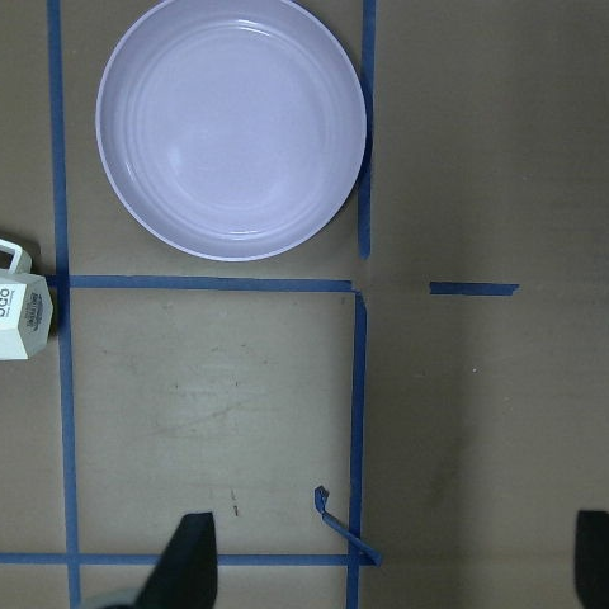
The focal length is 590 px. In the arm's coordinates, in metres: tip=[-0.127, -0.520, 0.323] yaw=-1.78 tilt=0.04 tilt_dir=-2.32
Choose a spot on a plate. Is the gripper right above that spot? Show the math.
Plate: at (231, 128)
Spot straight below the gripper: (354, 325)
Error right in the picture ≈ -0.095 m
Error up in the picture ≈ 0.158 m
Picture right, in the arm's axes = (cos(yaw), sin(yaw)) = (cos(-1.78), sin(-1.78)) = (-0.208, -0.978)
Picture up, in the arm's axes = (-sin(yaw), cos(yaw)) = (0.978, -0.208)
Move = error right × picture right + error up × picture up = -0.095 × (-0.208, -0.978) + 0.158 × (0.978, -0.208) = (0.174, 0.060) m
Target = tip + move = (-0.127, -0.520) + (0.174, 0.060) = (0.047, -0.460) m
Length of the move = √(0.174² + 0.060²) = 0.184 m
Lined up (within 0.02 m)? 0.184 ≥ 0.02, so no
